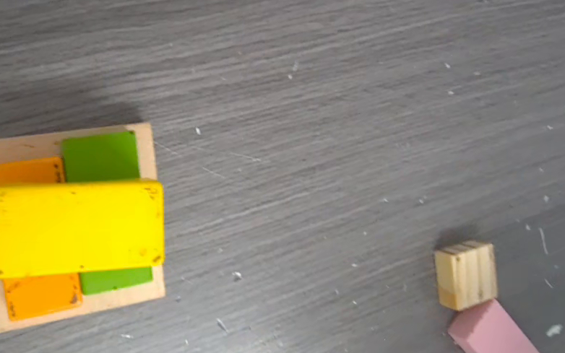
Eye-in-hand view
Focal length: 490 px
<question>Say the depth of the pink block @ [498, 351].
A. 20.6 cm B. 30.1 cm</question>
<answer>B. 30.1 cm</answer>
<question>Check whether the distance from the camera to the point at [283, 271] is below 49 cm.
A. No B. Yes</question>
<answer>B. Yes</answer>
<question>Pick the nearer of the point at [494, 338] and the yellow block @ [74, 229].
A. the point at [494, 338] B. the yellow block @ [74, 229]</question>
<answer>B. the yellow block @ [74, 229]</answer>
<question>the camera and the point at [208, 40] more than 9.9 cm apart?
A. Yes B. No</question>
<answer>A. Yes</answer>
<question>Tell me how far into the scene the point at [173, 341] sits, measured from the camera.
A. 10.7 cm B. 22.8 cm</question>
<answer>B. 22.8 cm</answer>
